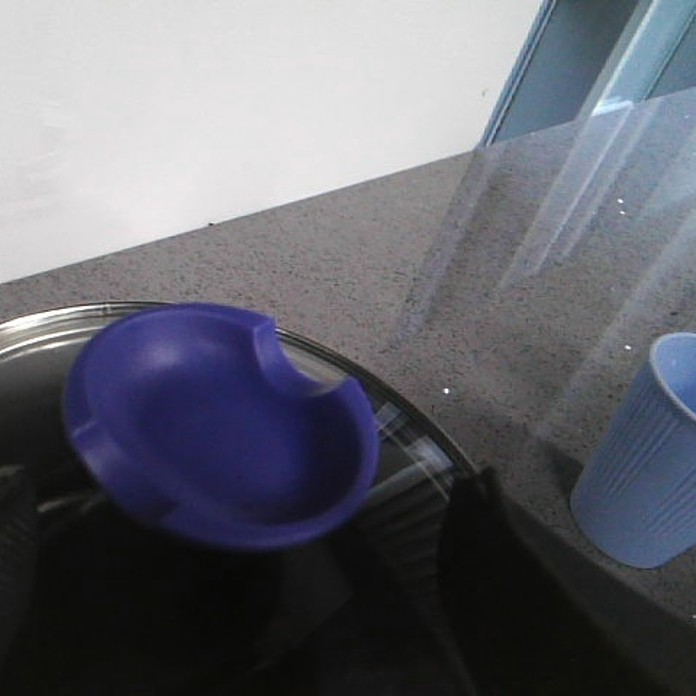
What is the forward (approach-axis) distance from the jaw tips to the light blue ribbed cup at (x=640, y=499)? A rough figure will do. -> about 19 cm
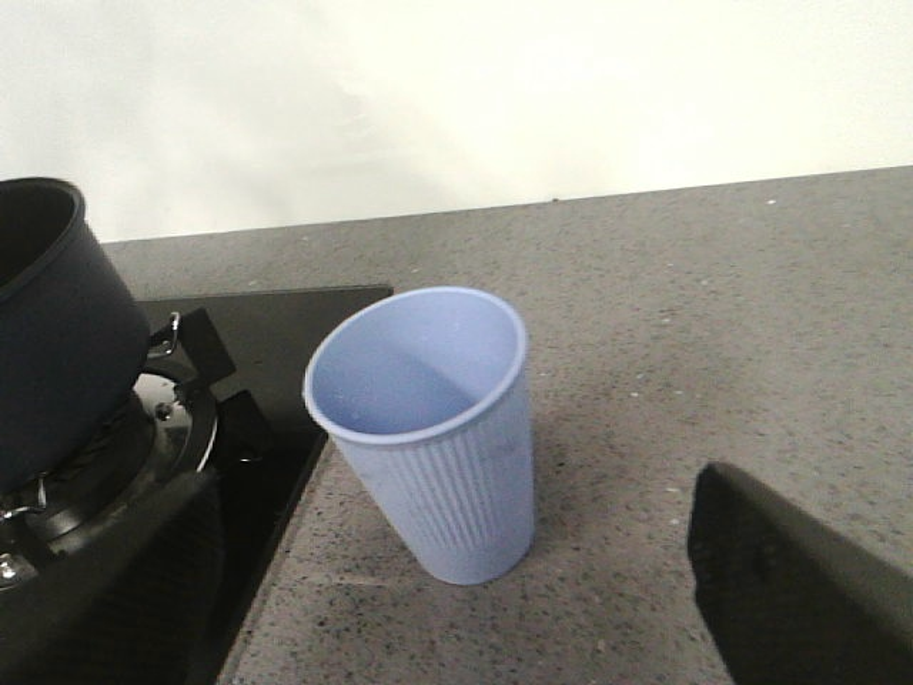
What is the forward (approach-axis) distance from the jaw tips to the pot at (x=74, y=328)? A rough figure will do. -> about 19 cm
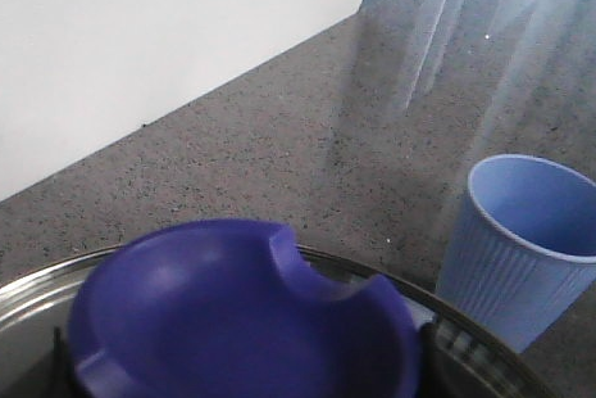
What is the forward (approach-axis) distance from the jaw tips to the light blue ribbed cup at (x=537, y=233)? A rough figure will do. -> about 23 cm
